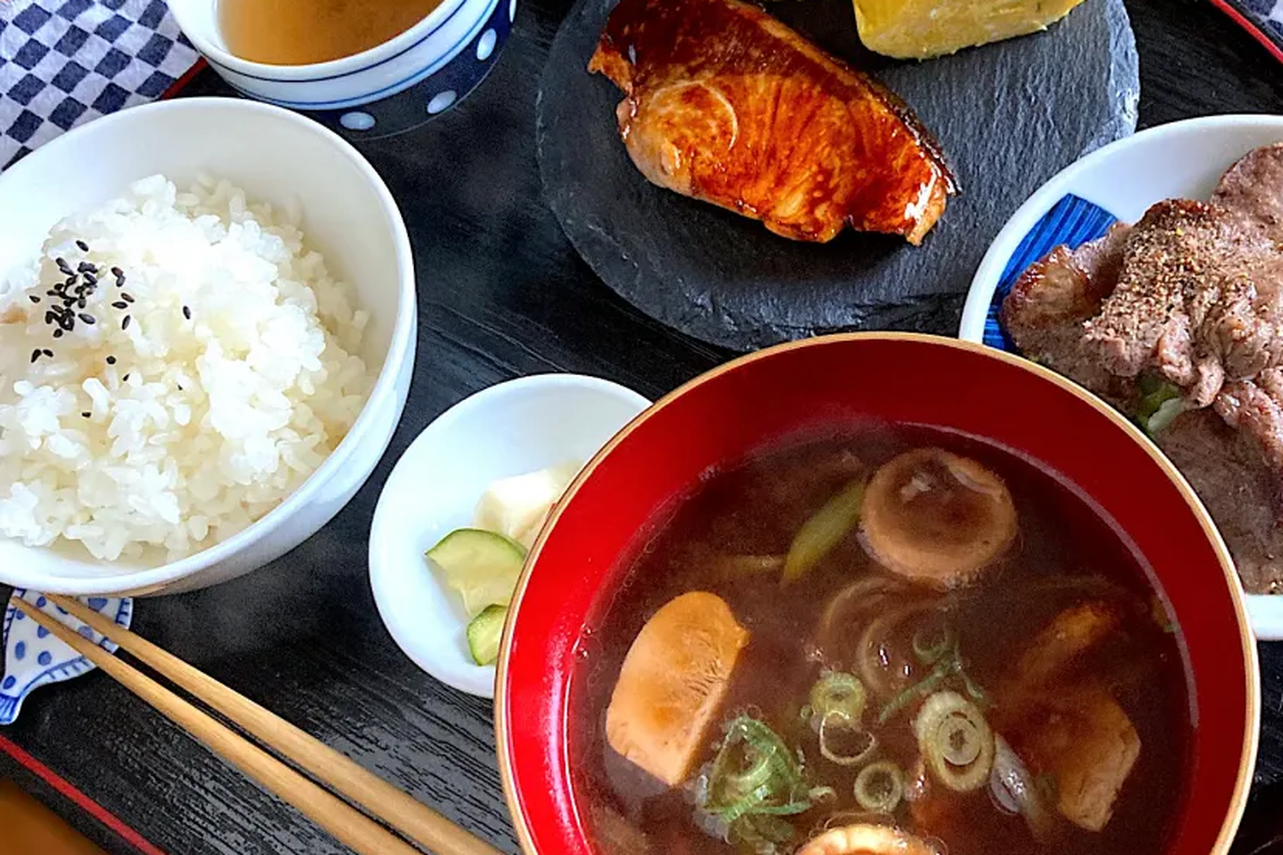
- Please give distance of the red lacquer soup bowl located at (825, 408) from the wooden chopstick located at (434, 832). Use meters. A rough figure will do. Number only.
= 0.12
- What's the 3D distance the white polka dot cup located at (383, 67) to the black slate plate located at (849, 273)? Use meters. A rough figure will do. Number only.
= 0.12
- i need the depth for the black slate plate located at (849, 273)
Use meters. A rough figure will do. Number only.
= 0.47
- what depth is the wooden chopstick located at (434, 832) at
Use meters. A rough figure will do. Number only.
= 0.41
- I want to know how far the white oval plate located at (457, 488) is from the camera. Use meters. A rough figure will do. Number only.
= 0.45
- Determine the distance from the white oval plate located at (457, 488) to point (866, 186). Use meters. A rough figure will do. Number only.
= 0.12
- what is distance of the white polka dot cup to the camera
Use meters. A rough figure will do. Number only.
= 0.47
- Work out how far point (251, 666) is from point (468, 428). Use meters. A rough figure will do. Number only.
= 0.08
